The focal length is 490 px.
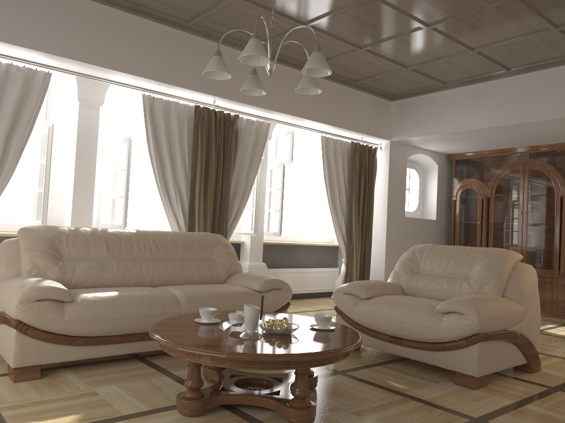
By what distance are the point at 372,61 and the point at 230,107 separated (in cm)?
167

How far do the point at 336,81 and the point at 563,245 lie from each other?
11.9ft

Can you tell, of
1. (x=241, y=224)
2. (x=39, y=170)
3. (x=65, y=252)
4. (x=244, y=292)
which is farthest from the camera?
(x=241, y=224)

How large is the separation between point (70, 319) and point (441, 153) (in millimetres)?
6263

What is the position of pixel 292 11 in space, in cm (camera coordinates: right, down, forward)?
(9, -178, 435)

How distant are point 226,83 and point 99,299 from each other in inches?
111

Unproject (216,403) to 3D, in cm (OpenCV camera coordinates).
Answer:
(-34, 98, 249)

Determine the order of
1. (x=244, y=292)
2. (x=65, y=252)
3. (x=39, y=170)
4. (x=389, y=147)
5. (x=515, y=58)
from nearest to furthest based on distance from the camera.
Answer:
(x=65, y=252) → (x=244, y=292) → (x=39, y=170) → (x=515, y=58) → (x=389, y=147)

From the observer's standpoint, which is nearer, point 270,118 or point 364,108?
point 270,118

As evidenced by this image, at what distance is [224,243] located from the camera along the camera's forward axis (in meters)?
4.46

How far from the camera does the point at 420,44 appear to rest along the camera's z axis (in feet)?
16.2

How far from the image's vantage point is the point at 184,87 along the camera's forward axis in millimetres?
4809

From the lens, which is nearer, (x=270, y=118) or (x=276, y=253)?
(x=270, y=118)

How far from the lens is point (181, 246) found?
4152 mm

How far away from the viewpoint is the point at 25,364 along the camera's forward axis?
2839 mm

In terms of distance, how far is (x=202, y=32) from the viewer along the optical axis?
485 cm

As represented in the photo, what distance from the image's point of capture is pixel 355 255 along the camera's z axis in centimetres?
645

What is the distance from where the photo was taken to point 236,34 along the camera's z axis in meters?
4.93

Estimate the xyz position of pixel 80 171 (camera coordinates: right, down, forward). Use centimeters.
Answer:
(-194, -39, 469)

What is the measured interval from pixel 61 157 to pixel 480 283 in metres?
4.06

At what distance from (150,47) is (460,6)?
277 cm

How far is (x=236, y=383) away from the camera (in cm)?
277

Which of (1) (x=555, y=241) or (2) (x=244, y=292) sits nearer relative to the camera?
(2) (x=244, y=292)
